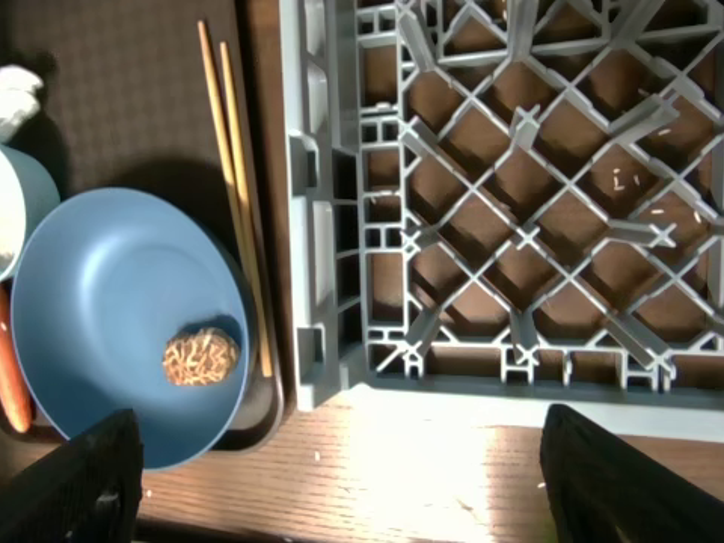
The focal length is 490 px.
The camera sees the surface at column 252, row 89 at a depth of 341 millimeters.
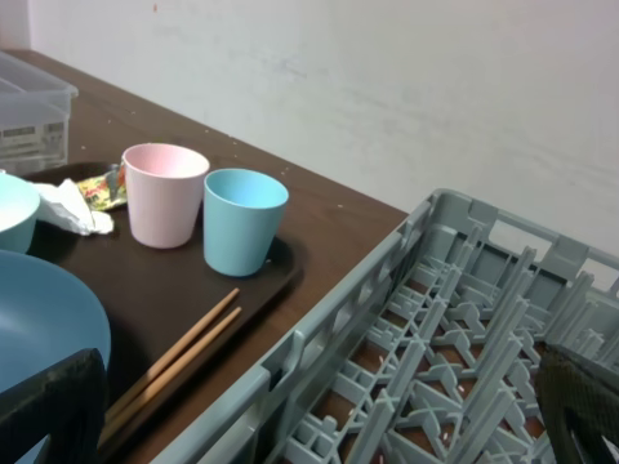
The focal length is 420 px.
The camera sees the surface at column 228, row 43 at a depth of 686 millimeters.
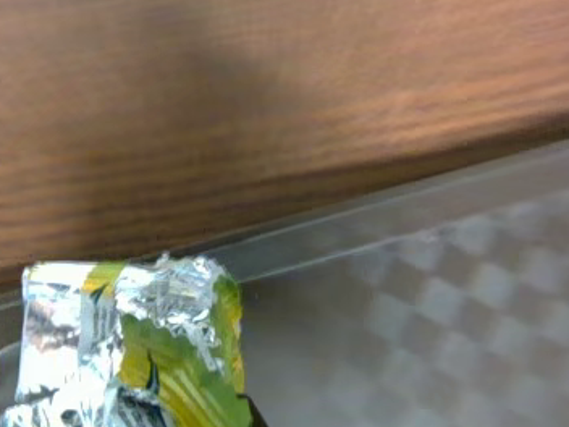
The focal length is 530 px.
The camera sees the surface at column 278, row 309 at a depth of 170 millimeters.
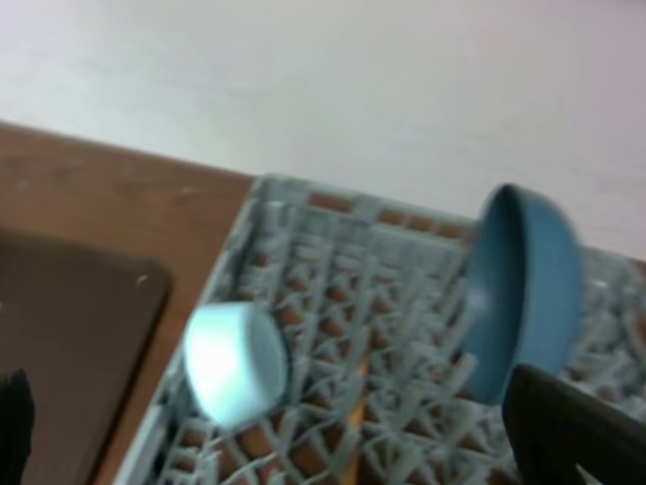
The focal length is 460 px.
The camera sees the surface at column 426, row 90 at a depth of 654 millimeters.
